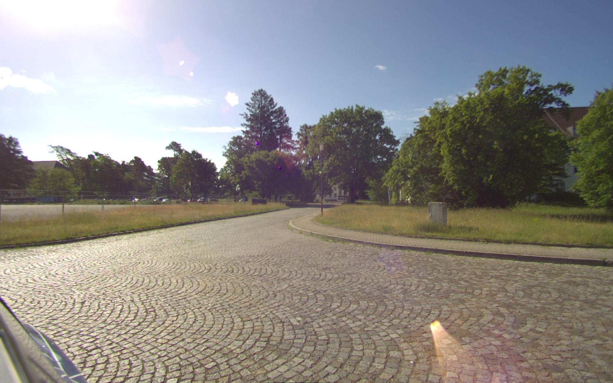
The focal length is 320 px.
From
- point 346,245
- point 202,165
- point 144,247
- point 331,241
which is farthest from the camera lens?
point 202,165

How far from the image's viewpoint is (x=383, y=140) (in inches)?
2251

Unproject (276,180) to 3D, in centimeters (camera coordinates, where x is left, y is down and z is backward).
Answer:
(530, -195, -6669)

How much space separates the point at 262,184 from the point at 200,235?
48.1 metres

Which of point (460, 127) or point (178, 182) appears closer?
point (460, 127)

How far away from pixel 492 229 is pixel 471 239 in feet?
3.67

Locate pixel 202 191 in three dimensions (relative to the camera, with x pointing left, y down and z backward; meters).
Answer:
(21.05, 0.33, -67.47)

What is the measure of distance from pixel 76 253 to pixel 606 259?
14068mm

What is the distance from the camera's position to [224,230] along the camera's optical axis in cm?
1701

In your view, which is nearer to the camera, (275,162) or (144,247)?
(144,247)

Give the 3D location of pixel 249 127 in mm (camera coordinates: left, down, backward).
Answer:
(12814, -14814, -77714)

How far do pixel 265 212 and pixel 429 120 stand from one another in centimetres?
2111

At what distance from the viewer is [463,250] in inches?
363

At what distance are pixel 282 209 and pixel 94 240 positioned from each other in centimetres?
3520

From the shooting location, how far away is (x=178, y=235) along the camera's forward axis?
48.0 ft

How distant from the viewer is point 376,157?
181 ft

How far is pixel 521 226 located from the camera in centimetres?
1168

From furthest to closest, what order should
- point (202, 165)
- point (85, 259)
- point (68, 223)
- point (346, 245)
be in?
point (202, 165) > point (68, 223) > point (346, 245) > point (85, 259)

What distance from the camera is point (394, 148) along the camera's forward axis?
58356mm

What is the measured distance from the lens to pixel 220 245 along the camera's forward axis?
440 inches

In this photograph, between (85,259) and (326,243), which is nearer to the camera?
(85,259)

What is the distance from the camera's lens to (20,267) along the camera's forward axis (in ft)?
24.7

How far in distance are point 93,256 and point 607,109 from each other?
42.4 m
